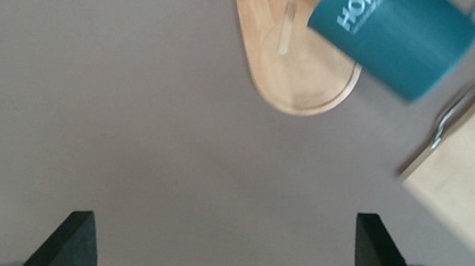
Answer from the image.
> Vertically, in the tool's frame, how far is it from the tool tip's line to the cup? Reply in plain English.
You need 0.088 m up.
> Right or left: which way to slide the gripper toward the cup? Reply in plain English.
From what I can see, right.
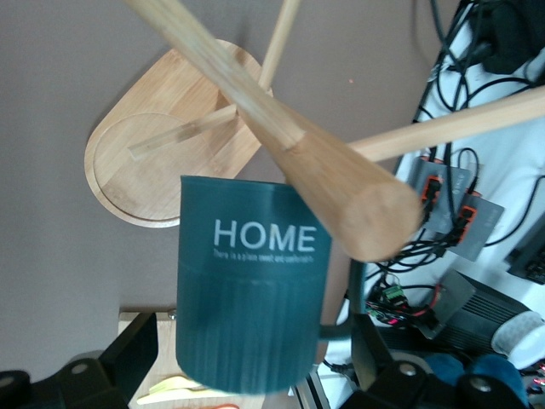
> Vertically, in the tool's frame, how far is it from the tool tip's line to the cup at (254,255)? Reply in plain English.
You need 0.045 m up.
